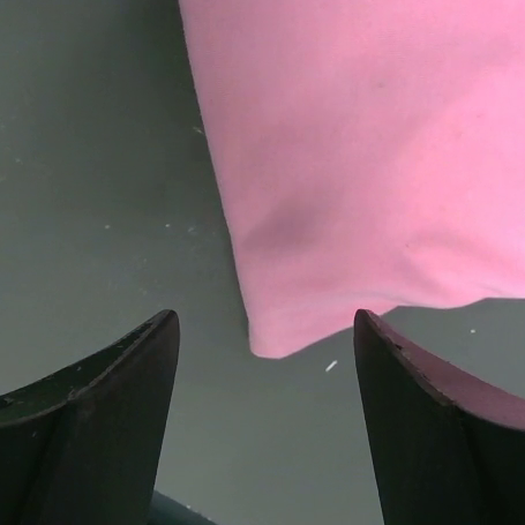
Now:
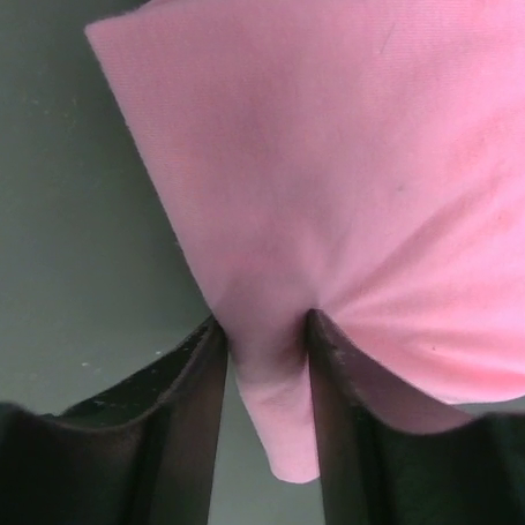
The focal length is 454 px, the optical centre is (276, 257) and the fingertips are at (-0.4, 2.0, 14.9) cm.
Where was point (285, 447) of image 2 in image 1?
[269, 312]
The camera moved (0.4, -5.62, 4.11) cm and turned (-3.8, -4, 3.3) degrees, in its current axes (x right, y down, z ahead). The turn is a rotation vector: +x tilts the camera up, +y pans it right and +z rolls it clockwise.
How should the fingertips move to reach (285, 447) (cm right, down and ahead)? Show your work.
Same point in image 1: (269, 312)
Lens distortion: small
Without the rotation = (269, 312) rotated by (3.8, 4, -3.3) degrees = (303, 281)
Shift in y = 281 - 447 = -166 px
Pixels from centre = 281 - 257 = 24 px
Depth = (focal length * move down - pixels from centre * move ahead) / shift = (454 * (-5.62) - 24 * 4.11) / (-166) = (-2551.48 - 98.64) / (-166) = -2650.12 / (-166) = 16.0 cm
Right of the camera = (x - centre x) * depth / focal length = (285 - 276) * 16.0 / 454 = 0.3 cm
Down from the camera = (y - centre y) * depth / focal length = (447 - 257) * 16.0 / 454 = 6.7 cm
From the fingertips = (right, down, depth) - fingertips = (0.3, 6.7, 16.0) - (-0.4, 2.0, 14.9) = (0.7, 4.7, 1.1) cm
Would the fingertips close on that exact spot? no
